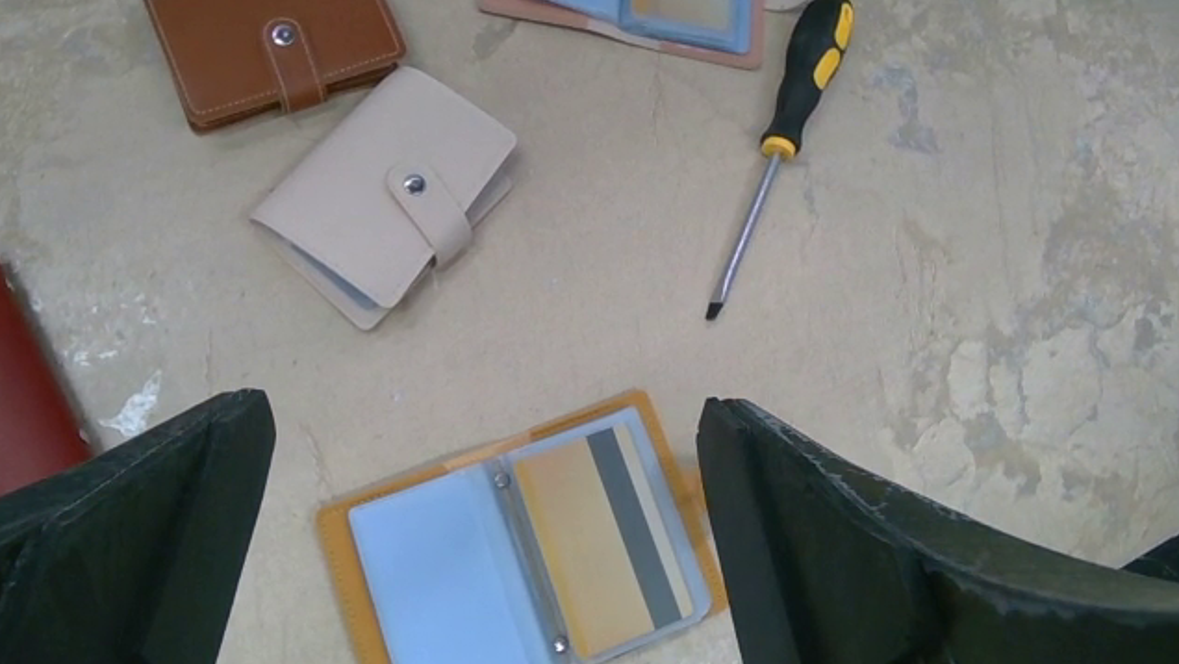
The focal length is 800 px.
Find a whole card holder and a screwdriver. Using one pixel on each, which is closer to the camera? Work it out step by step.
Whole card holder: pixel (521, 561), depth: about 33.7 cm
Screwdriver: pixel (822, 34), depth: about 42.2 cm
Depths: 33.7 < 42.2
Answer: whole card holder
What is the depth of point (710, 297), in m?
0.397
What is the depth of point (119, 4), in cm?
38.3
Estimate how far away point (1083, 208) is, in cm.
45.9
